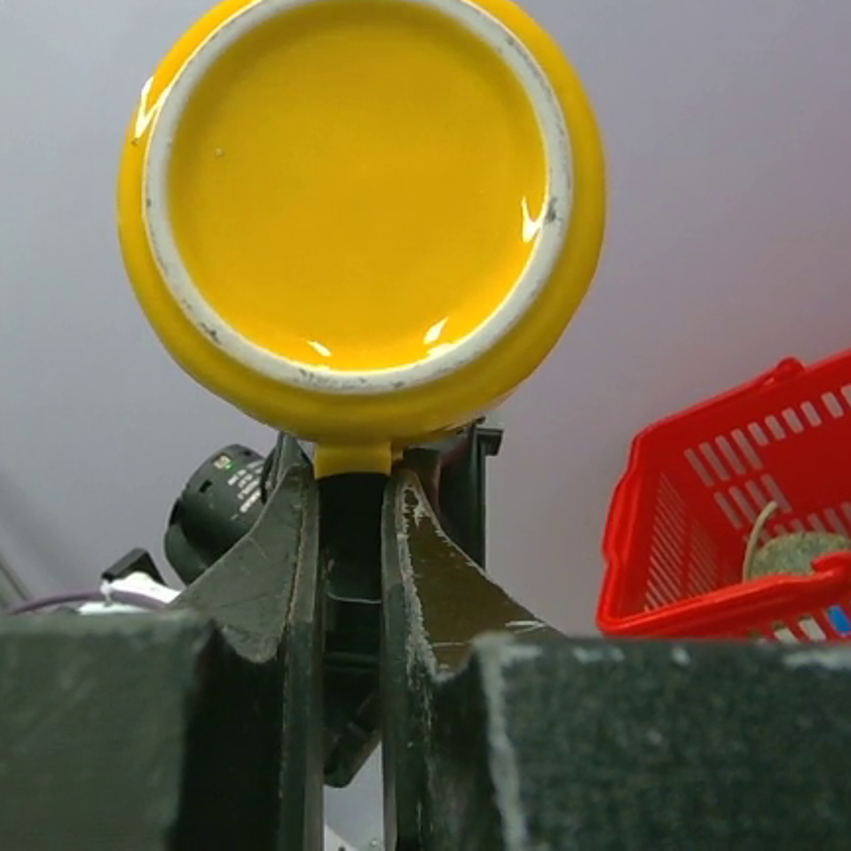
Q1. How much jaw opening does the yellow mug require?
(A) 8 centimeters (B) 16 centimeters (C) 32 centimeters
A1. A

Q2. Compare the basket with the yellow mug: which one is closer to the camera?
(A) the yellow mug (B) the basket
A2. A

